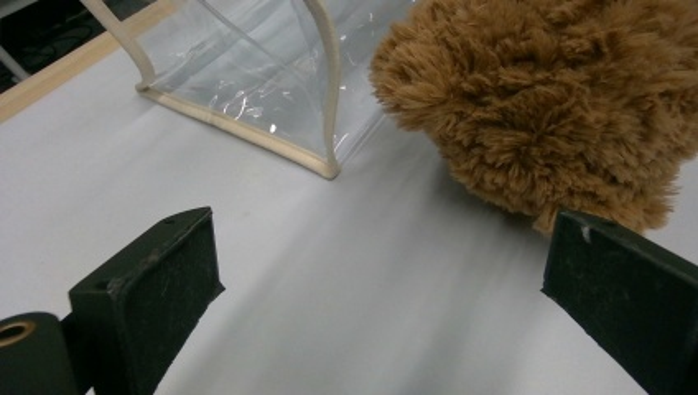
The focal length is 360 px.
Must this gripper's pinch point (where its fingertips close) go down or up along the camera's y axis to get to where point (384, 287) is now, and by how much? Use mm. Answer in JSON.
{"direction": "down", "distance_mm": 41}

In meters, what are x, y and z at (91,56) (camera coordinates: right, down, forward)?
(-0.253, -0.139, 0.348)

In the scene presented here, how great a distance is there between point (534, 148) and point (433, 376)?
0.111 meters

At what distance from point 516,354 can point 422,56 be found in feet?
0.469

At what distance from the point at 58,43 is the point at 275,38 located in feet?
6.796

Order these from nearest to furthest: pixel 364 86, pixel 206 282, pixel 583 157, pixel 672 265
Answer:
pixel 672 265 < pixel 206 282 < pixel 583 157 < pixel 364 86

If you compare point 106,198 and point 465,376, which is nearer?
point 465,376

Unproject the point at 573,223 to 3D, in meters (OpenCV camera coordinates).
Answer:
(0.050, 0.006, 0.080)

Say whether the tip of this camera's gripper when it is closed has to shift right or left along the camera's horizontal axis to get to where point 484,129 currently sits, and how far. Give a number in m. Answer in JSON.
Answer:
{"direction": "right", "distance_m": 0.045}

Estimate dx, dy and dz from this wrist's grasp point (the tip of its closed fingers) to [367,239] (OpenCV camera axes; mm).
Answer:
(1, 17, 97)

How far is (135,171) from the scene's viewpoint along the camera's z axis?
10.09 inches

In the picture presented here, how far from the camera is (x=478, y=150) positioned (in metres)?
0.153

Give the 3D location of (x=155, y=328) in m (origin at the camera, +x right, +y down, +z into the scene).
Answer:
(-0.036, 0.024, 0.066)

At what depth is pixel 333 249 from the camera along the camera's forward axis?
208mm

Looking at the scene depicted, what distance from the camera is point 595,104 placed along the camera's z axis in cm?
12.4

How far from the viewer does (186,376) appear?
0.175 metres

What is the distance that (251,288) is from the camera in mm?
199

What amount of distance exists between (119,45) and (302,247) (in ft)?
1.017

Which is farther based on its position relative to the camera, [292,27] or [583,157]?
[292,27]

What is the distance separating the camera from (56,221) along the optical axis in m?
0.237

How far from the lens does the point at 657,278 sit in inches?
2.49

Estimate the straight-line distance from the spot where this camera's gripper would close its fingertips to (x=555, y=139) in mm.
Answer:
76

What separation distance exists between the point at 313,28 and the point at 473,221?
0.245 m

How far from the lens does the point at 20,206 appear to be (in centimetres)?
24.7

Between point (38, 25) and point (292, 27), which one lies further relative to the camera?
point (38, 25)

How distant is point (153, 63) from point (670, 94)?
1.224ft

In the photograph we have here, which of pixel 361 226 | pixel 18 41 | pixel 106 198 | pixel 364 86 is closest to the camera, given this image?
pixel 361 226
